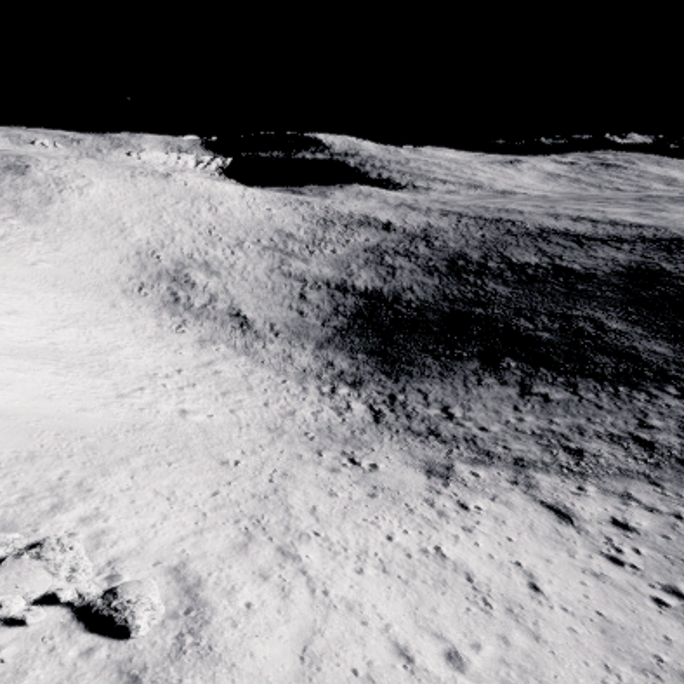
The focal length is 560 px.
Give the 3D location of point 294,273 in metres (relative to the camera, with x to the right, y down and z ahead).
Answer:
(-5.30, -8.28, 65.21)

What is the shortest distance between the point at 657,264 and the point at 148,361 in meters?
55.1

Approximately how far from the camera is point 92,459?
72.4 ft

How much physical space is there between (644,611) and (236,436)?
66.3ft

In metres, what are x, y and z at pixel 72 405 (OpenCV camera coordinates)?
(-11.97, 2.60, 27.44)

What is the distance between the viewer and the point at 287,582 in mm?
14642

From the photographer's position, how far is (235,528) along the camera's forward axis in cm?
1788

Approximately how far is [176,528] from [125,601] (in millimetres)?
4831

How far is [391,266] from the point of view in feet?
226

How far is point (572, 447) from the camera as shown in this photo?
88.9 ft

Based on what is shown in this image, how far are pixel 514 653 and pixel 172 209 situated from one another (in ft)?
240

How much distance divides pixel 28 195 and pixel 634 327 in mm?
64738

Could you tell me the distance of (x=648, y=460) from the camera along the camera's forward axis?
24.3 m

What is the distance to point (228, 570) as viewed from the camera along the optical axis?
49.3 feet

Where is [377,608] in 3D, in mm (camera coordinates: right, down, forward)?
(914, 5965, 13653)

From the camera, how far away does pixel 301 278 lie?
64.1m

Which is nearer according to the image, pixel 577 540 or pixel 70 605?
pixel 70 605

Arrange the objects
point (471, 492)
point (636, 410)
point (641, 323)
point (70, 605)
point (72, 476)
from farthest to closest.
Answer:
point (641, 323)
point (636, 410)
point (471, 492)
point (72, 476)
point (70, 605)

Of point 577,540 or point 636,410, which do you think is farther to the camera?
point 636,410

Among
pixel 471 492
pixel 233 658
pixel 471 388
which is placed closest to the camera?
pixel 233 658

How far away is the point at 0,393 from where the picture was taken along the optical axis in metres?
25.9

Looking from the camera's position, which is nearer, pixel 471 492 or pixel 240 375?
pixel 471 492

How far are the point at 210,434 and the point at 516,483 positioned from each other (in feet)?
48.2
